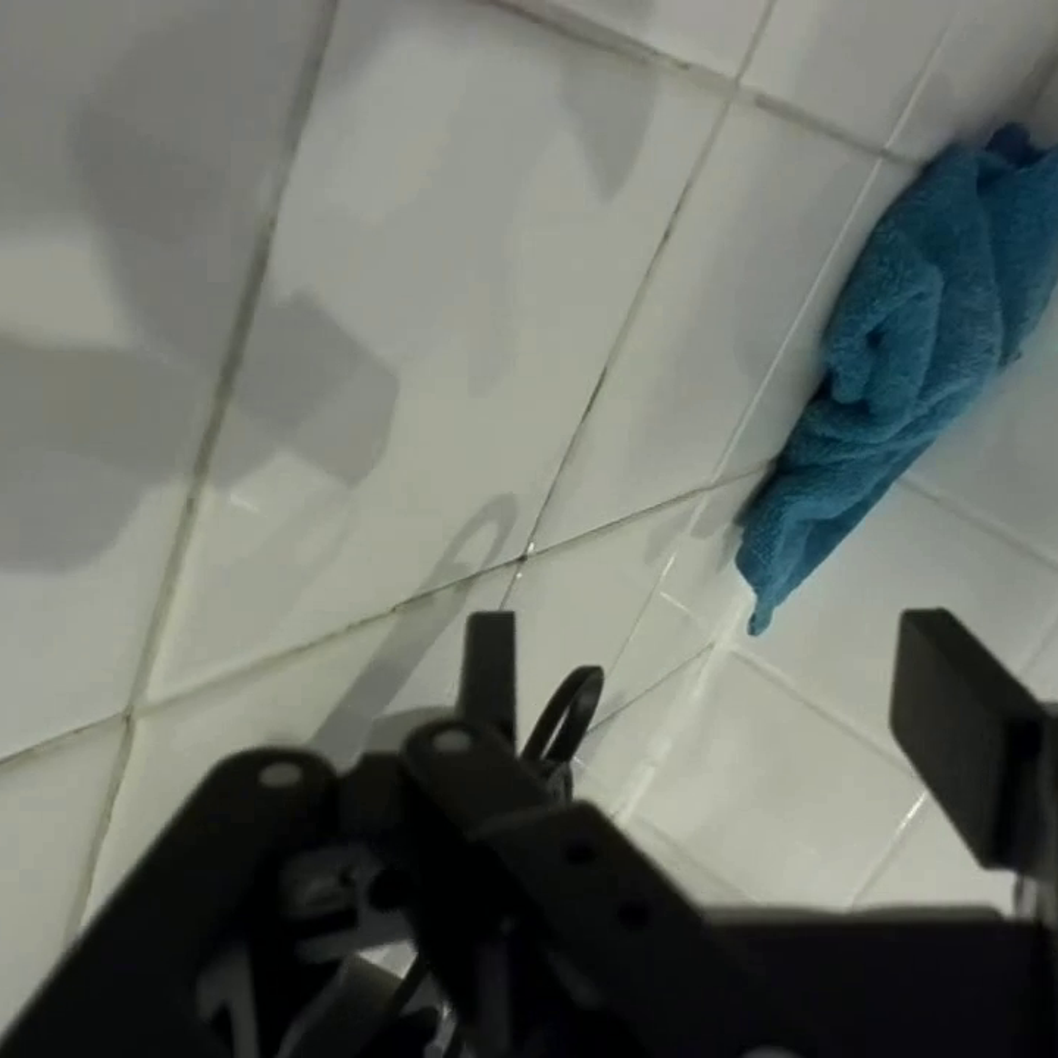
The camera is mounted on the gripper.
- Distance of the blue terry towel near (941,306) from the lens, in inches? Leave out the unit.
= 13.8
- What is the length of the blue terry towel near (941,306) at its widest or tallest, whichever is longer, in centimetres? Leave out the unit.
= 18.7
